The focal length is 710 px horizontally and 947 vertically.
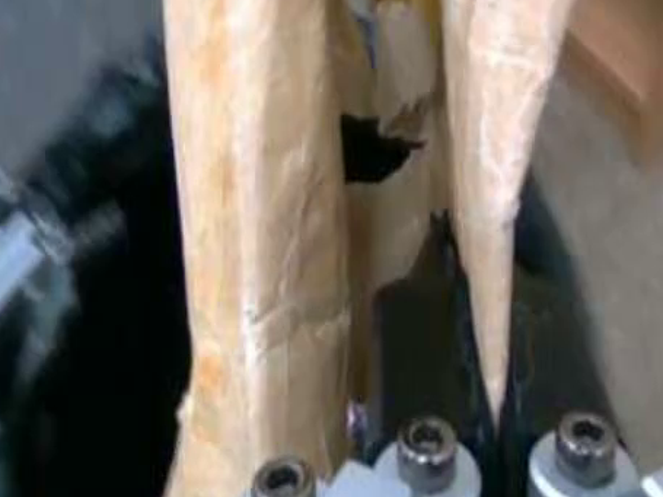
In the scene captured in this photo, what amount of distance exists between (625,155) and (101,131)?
0.521m

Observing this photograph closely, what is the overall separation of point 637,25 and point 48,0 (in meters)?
0.559

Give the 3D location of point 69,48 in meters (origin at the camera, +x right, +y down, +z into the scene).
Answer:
(-0.264, -0.152, 0.756)

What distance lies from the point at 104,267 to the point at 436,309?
0.772 feet

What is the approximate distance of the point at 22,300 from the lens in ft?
0.985

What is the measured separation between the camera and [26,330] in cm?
30.4

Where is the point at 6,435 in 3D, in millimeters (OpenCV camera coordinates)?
(-133, 58, 306)

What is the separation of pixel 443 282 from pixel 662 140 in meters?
0.619

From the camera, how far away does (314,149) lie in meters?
0.125

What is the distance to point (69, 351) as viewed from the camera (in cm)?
31.9

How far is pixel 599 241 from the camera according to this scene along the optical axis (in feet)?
2.085

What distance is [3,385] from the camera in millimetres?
299

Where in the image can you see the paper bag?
(280, 108)

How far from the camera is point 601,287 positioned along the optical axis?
61.6 cm

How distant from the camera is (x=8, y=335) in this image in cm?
29.7
